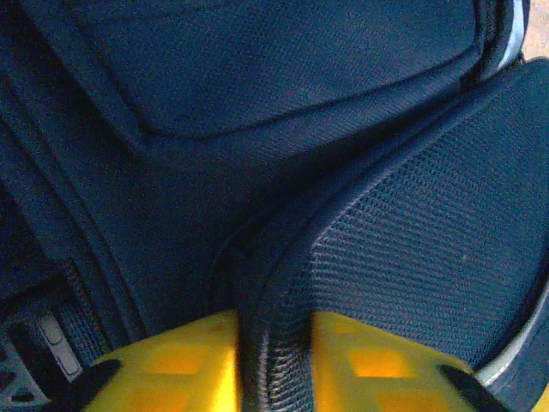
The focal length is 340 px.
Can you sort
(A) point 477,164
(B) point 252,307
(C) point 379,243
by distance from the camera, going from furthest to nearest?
1. (A) point 477,164
2. (C) point 379,243
3. (B) point 252,307

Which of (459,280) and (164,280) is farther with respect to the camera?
(459,280)

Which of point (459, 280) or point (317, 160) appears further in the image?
point (459, 280)

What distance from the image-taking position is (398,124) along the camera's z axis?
11.2 cm

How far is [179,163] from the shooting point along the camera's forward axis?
0.089 meters

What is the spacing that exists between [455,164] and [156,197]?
10.1cm

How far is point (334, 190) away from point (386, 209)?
0.019 m

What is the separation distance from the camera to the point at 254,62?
0.089 meters

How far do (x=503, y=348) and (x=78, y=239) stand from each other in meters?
0.179

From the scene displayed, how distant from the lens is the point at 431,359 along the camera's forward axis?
6.5cm

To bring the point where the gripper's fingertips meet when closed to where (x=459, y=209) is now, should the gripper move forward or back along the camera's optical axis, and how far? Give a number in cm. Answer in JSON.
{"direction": "forward", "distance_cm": 3.1}

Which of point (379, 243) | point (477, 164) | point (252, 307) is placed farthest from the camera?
point (477, 164)

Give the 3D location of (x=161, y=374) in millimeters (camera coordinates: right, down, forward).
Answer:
(-21, 31, 61)

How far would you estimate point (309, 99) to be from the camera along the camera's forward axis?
96 mm

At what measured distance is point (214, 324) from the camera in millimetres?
80

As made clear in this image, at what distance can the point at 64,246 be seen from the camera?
8.2cm

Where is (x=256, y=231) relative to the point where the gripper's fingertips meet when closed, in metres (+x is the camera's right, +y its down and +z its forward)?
(-0.007, -0.027, 0.007)

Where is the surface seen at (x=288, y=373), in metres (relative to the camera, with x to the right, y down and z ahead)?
(0.003, 0.041, 0.081)

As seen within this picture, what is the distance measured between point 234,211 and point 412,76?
75mm

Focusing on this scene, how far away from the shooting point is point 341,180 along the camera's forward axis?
0.317 feet

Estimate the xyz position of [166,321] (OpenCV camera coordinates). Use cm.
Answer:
(-3.1, 3.3, 9.5)

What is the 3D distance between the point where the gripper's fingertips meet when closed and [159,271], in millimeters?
37

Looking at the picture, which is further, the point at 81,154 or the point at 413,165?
the point at 413,165

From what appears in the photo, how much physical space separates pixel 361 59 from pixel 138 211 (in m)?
0.081

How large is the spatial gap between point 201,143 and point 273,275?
0.128 feet

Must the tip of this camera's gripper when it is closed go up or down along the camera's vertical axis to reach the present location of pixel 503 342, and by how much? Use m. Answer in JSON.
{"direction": "down", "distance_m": 0.029}

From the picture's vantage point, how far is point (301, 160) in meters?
0.102
